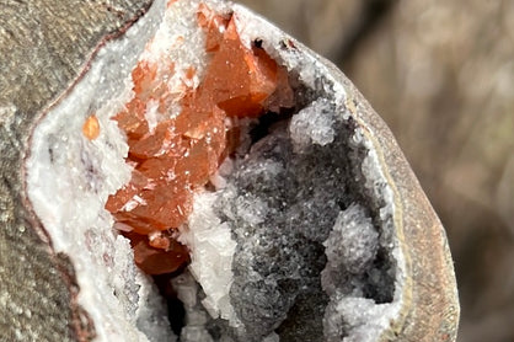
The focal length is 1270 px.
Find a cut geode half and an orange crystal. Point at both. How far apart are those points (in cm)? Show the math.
Cut geode half: at (233, 262), depth: about 11.3 cm
Orange crystal: at (187, 135), depth: about 11.1 cm
Gap in the image plane: about 1.2 cm
Depth gap = 11.3 - 11.1 = 0.2 cm
Total distance = sqrt(gap in the image plane^2 + depth gap^2) = sqrt(1.2^2 + 0.2^2) = 1.2 cm
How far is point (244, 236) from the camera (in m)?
0.112
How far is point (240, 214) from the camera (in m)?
0.112
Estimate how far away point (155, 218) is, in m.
0.111
